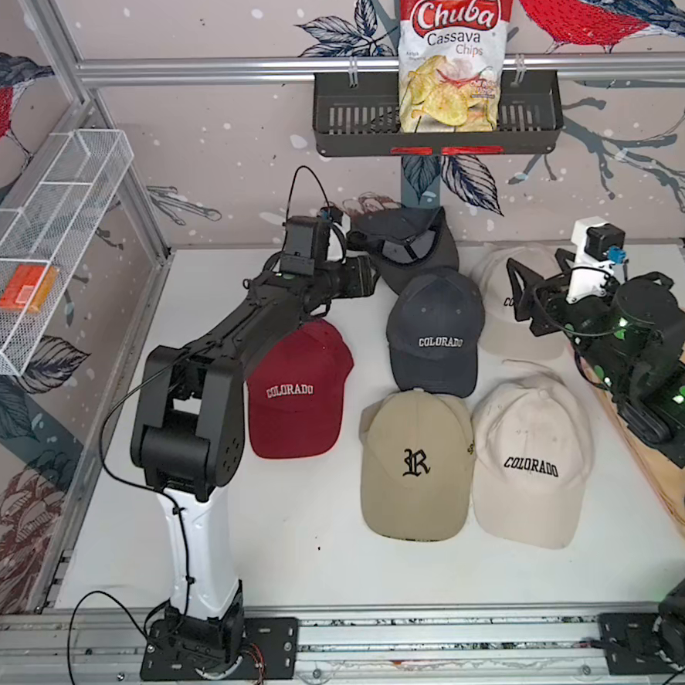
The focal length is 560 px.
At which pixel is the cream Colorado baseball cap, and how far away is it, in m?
(534, 446), 0.862 m
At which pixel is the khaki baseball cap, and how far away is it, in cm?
(417, 445), 85.8 cm
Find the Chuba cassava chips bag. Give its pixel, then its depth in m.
(452, 22), 0.862 m
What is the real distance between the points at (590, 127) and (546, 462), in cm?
64.6
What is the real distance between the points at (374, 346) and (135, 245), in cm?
57.2
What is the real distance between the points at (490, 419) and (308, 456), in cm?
30.1
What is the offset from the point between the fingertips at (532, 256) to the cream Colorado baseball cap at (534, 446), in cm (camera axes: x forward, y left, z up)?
14.3, -3.7, -28.3
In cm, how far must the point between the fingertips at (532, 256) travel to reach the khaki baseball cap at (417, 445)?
34.5
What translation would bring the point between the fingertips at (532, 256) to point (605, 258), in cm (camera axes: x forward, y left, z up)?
-13.8, -4.3, -1.1
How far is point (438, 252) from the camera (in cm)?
115.2
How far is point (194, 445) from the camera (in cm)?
53.2
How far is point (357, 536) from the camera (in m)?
0.848
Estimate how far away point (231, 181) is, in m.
1.155
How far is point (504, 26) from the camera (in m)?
0.866
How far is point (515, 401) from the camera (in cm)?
87.7
